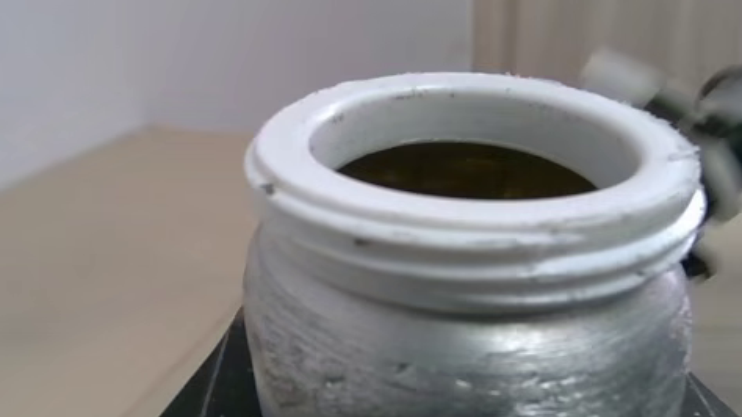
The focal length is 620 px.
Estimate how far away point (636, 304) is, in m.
0.055
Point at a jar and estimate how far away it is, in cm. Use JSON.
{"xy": [511, 329], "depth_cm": 5.2}
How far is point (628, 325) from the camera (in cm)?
5.5
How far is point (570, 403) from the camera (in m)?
0.054
